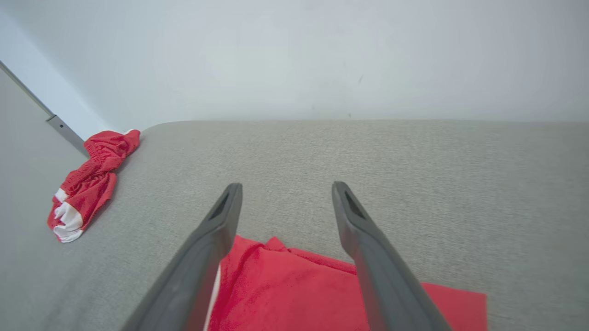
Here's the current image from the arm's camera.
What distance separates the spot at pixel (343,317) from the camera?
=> It's 16.5 cm away.
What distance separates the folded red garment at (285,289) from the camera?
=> It's 18.1 cm away.
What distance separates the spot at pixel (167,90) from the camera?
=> It's 70.4 cm away.
